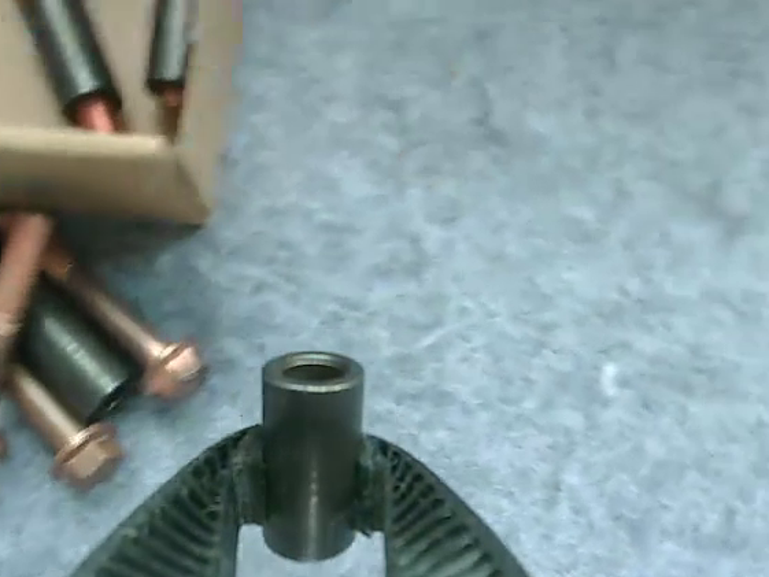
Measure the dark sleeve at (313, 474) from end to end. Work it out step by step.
Physical size ~ 3.8 cm
Edges: (313, 351), (313, 561)
Apparent size = 561 - 351 = 210 px
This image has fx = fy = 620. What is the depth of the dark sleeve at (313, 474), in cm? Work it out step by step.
Distance from the camera = focal length * physical size / apparent size = 620 * 3.8 / 210 = 11.2 cm
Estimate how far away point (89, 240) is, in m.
0.182
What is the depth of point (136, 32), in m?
0.188
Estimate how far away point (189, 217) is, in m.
0.176
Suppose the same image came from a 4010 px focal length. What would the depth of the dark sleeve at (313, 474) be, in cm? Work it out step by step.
Distance from the camera = focal length * physical size / apparent size = 4010 * 3.8 / 210 = 72.6 cm
